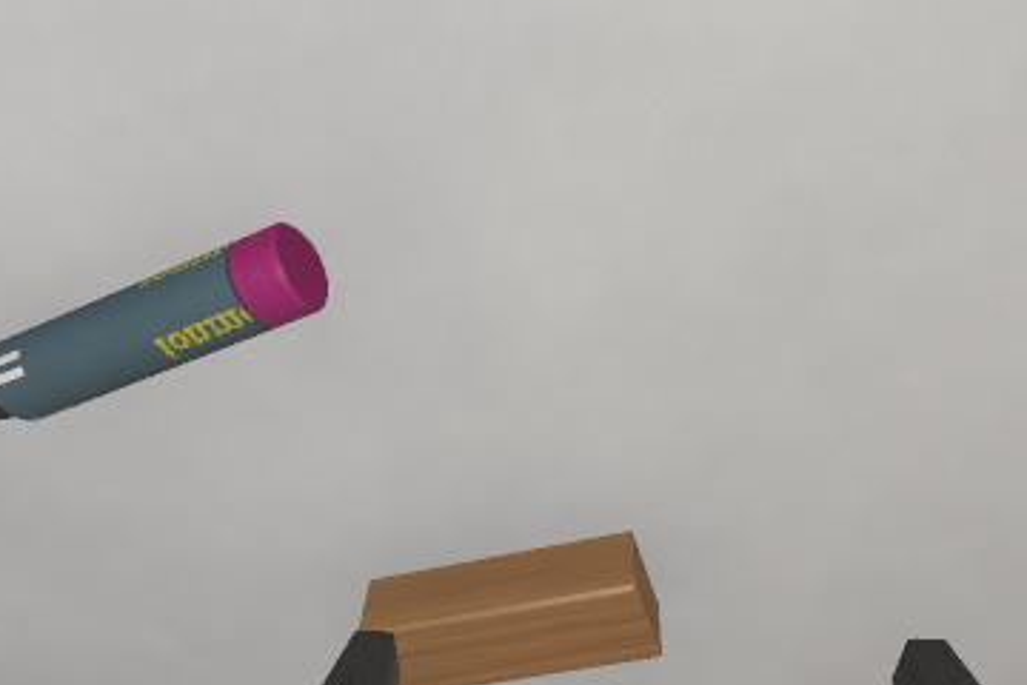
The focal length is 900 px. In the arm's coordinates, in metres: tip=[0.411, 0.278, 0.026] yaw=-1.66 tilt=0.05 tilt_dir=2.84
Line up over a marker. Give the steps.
Marker: pixel (138, 332)
Going straight down, the gripper lands at: (623, 225)
Offset right in the picture ≈ -0.090 m
Offset up in the picture ≈ -0.015 m
Picture right, in the arm's axes = (cos(yaw), sin(yaw)) = (cos(-1.66), sin(-1.66)) = (-0.089, -0.996)
Picture up, in the arm's axes = (-sin(yaw), cos(yaw)) = (0.996, -0.089)
Move = offset right · picture right + offset up · picture up = -0.090 · (-0.089, -0.996) + (-0.015) · (0.996, -0.089) = (-0.007, 0.091) m
New position = tip + move = (0.411, 0.278) + (-0.007, 0.091) = (0.404, 0.369) m
Distance to move = √((-0.007)² + 0.091²) = 0.091 m
Lined up before the move (within 0.02 m)? 0.091 ≥ 0.02, so no
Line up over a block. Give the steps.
Block: pixel (517, 615)
Going straight down, the gripper lands at: (623, 225)
Offset right in the picture ≈ -0.021 m
Offset up in the picture ≈ -0.095 m
Picture right, in the arm's axes = (cos(yaw), sin(yaw)) = (cos(-1.66), sin(-1.66)) = (-0.089, -0.996)
Picture up, in the arm's axes = (-sin(yaw), cos(yaw)) = (0.996, -0.089)
Move = offset right · picture right + offset up · picture up = -0.021 · (-0.089, -0.996) + (-0.095) · (0.996, -0.089) = (-0.093, 0.029) m
New position = tip + move = (0.411, 0.278) + (-0.093, 0.029) = (0.318, 0.307) m
Distance to move = √((-0.093)² + 0.029²) = 0.097 m
Lined up before the move (within 0.02 m)? 0.097 ≥ 0.02, so no
